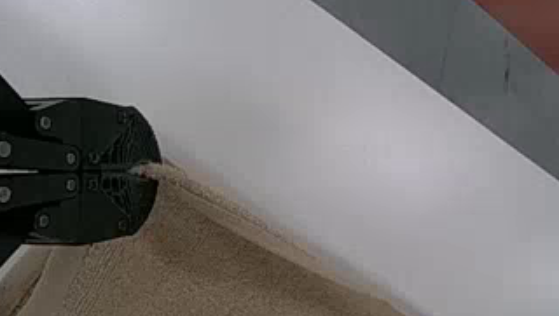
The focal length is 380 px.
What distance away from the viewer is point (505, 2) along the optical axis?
83.47 inches

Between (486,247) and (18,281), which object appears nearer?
(18,281)

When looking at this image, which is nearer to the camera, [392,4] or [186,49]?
[186,49]

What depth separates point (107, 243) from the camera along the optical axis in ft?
0.736

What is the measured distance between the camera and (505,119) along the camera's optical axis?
182.0 centimetres

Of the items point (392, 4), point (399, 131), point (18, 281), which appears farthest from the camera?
point (392, 4)

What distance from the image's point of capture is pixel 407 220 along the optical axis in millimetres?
341

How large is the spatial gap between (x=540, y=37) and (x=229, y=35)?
2.531 metres

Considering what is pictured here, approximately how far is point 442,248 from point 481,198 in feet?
0.272

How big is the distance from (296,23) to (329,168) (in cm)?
13.3

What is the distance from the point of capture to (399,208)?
0.340m

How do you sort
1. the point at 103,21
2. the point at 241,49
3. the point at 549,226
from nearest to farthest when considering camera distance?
the point at 103,21 → the point at 241,49 → the point at 549,226

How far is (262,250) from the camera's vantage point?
0.271 m

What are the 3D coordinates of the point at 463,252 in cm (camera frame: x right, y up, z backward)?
(18.0, -9.2, -36.1)

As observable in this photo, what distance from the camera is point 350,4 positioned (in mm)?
1550

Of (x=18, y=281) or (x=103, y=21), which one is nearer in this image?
(x=18, y=281)

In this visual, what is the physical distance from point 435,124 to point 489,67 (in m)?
1.787

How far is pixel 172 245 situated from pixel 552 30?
2802 mm

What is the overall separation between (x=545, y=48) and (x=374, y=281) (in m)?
2.514

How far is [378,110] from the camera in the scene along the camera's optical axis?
1.173 ft

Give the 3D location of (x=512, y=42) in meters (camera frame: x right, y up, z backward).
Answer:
(1.270, 0.628, -2.041)

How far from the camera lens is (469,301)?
13.74 inches

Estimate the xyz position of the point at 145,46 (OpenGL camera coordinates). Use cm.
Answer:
(-9.5, 8.0, -27.5)
